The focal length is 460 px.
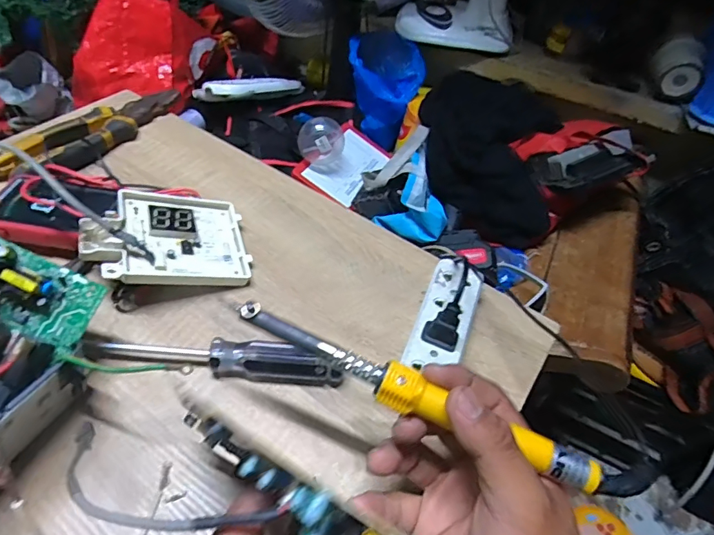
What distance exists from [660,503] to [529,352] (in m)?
0.989

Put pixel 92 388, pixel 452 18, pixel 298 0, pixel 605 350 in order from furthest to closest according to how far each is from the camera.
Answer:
pixel 452 18 > pixel 298 0 > pixel 605 350 > pixel 92 388

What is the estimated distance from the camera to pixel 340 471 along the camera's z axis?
320 millimetres

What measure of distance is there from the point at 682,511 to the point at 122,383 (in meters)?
1.258

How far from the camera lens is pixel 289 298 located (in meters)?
0.406

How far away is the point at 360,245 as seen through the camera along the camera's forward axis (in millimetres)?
462

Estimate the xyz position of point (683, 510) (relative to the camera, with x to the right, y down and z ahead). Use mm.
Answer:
(715, 538, 1100)

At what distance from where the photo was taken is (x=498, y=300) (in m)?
0.440

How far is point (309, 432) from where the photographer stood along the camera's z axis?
333 mm

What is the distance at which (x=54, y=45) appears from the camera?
0.963 metres

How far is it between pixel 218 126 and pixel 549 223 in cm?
75.7

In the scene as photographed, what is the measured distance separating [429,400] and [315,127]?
76.3 centimetres

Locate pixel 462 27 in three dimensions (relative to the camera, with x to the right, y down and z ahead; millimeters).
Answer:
(220, -512, 1016)

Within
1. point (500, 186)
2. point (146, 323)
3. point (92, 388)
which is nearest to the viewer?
point (92, 388)

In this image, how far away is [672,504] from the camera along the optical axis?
1.107m

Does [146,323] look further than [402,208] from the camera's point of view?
No

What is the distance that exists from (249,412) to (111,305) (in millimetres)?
153

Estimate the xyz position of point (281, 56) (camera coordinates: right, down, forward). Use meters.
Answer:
(-0.208, -0.575, 1.252)

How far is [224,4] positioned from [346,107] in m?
0.419

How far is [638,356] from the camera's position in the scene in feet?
3.093

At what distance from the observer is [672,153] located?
94.8 cm

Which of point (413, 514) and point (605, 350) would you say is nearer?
point (413, 514)

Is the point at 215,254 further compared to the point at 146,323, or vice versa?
the point at 215,254
